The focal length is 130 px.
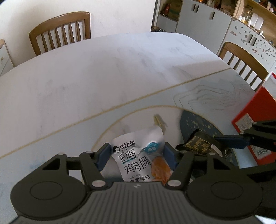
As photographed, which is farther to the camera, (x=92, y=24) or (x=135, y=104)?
(x=92, y=24)

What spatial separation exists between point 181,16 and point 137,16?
157.8cm

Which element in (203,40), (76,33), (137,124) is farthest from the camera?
(203,40)

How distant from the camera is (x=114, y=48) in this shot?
30.1 cm

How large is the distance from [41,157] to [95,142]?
83 millimetres

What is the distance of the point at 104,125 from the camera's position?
0.17m

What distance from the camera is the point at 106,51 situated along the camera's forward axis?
0.29 metres

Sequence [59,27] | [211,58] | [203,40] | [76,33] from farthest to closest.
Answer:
[203,40] → [76,33] → [59,27] → [211,58]

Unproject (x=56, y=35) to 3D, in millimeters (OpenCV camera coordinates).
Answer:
(-579, -552, 652)

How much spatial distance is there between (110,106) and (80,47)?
0.23 m

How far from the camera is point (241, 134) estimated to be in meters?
0.12

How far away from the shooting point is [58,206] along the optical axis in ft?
0.12

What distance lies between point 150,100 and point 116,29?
102.8 centimetres

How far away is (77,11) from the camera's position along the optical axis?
60.1 cm

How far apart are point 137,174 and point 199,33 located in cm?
239.2

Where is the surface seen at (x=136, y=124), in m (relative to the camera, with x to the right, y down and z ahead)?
(-0.002, 0.016, 0.179)

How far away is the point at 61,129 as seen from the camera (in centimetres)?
16.0

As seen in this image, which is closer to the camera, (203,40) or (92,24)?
(92,24)

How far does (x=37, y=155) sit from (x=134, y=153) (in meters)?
0.14

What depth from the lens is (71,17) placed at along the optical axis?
60.5 centimetres

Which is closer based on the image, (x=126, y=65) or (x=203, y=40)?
(x=126, y=65)

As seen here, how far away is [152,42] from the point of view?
13.54 inches

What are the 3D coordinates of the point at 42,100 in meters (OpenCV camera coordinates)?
(-0.171, -0.022, 0.183)
